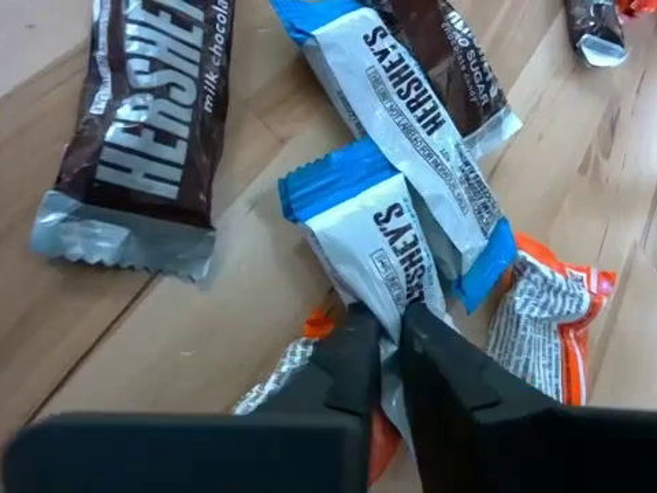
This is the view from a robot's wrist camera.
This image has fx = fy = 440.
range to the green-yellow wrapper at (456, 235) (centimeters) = no green-yellow wrapper visible
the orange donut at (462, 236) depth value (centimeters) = no orange donut visible
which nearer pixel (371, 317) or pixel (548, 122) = pixel (371, 317)
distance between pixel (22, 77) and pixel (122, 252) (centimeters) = 3
